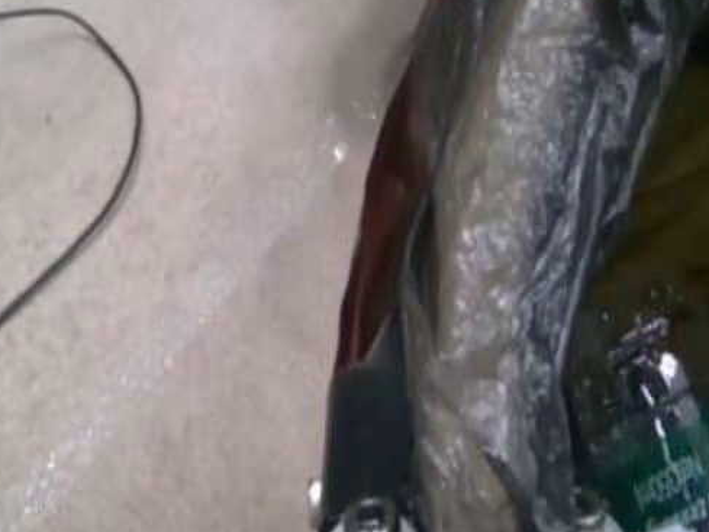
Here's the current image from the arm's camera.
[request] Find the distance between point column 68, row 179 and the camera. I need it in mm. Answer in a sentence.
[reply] Seen from the camera, point column 68, row 179 lies at a depth of 777 millimetres.
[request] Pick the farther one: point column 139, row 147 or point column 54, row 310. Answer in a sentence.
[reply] Between point column 139, row 147 and point column 54, row 310, the more distant from the lens is point column 139, row 147.
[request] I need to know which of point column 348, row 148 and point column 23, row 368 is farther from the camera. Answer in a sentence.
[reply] Of point column 348, row 148 and point column 23, row 368, the camera is farther from point column 348, row 148.
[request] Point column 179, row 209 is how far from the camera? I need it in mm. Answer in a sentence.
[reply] The range from the camera to point column 179, row 209 is 739 millimetres.
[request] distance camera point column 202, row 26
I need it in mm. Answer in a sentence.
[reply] By my estimate, point column 202, row 26 is 922 millimetres from the camera.
